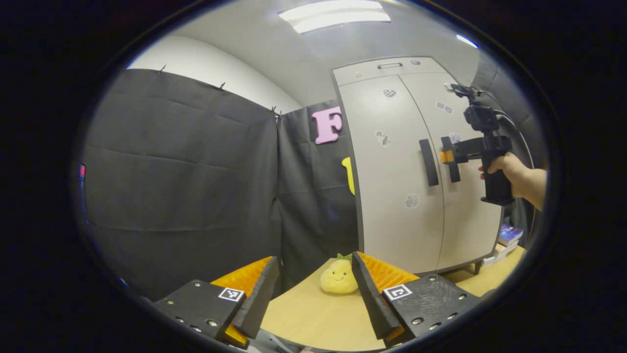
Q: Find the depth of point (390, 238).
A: 40.4 centimeters
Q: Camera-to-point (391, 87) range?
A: 42.9 centimeters
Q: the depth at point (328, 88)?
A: 233.8 centimeters
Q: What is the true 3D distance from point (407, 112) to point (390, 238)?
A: 45.8 centimeters
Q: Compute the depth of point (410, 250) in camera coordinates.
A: 36.5 centimeters
